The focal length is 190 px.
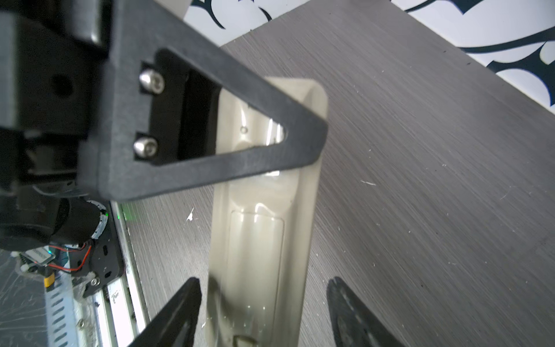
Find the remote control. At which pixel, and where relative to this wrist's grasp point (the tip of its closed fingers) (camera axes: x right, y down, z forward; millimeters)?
(264,240), offset (1, -25, -12)

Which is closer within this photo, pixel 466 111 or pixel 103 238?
pixel 103 238

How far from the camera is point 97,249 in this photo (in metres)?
0.303

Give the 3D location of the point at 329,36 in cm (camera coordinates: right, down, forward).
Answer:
(14.9, -29.7, 44.3)

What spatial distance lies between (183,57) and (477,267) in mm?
395

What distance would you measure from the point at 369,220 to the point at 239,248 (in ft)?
0.883

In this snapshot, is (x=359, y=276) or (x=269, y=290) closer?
(x=269, y=290)

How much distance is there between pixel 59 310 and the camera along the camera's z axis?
282 mm

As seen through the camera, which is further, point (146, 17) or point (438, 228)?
point (438, 228)

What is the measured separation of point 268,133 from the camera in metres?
0.078

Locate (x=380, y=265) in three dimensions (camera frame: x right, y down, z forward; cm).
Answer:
(16.0, 11.7, 26.8)

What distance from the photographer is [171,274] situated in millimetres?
290

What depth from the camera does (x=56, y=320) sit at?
277 millimetres

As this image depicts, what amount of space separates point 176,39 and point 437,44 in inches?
21.98

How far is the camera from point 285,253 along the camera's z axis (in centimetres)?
8.2

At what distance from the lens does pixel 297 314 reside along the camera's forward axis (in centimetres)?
8.8

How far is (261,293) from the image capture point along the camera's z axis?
0.083 meters

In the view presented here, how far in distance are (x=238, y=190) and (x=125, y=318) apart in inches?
12.64
